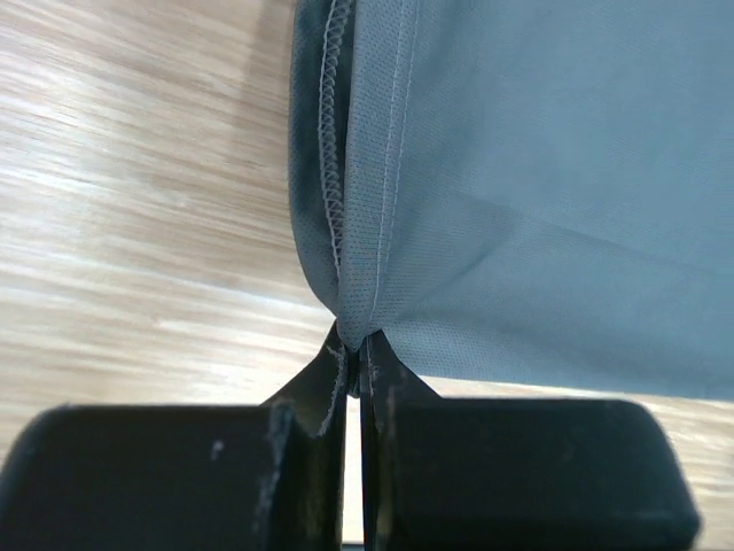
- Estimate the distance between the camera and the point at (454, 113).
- 16 cm.
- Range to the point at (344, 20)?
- 14 cm.
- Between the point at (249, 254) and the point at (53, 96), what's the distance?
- 8 cm.
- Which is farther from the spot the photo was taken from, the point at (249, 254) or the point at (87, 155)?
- The point at (249, 254).
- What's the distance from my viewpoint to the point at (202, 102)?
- 15 cm.
